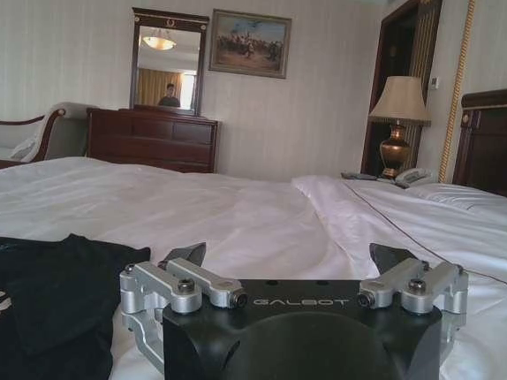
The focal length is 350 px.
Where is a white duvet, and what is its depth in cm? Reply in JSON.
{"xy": [310, 229], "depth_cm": 94.8}
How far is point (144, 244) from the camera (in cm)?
70.8
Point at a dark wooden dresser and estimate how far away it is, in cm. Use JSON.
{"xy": [162, 139], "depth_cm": 316.5}
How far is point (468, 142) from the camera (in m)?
1.930
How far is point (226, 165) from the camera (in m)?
3.727
